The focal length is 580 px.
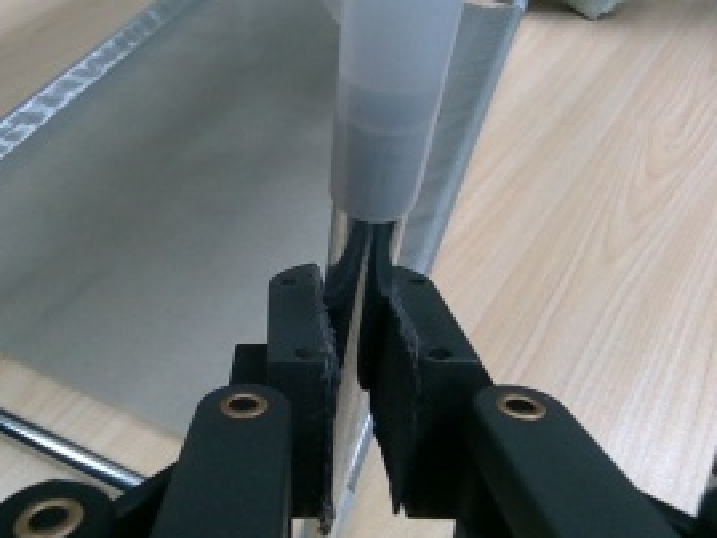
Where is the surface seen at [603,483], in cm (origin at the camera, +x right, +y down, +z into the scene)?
(2.5, 2.2, 6.1)

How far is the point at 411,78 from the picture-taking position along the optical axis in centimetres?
7.3

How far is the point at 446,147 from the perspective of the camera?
0.368 meters

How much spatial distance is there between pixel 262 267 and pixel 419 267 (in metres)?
0.080

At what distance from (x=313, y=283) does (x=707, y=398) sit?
0.240 metres

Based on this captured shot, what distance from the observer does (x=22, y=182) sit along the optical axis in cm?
30.9

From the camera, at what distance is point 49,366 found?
23.9 cm

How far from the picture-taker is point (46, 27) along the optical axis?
0.418m

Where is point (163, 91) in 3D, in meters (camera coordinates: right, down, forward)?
(-0.131, -0.119, 0.378)

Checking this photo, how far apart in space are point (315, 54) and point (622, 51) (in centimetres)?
23.7

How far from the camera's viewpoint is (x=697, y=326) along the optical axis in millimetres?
298

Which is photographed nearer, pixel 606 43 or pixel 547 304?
pixel 547 304

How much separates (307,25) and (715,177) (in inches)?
11.80

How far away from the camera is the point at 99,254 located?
28.3 centimetres

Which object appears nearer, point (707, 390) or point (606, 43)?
point (707, 390)

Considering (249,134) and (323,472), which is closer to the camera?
(323,472)

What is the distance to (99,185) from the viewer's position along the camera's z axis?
0.315 metres

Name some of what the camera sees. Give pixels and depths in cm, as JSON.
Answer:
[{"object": "translucent plastic corner joint", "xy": [390, 75], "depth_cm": 7.2}]
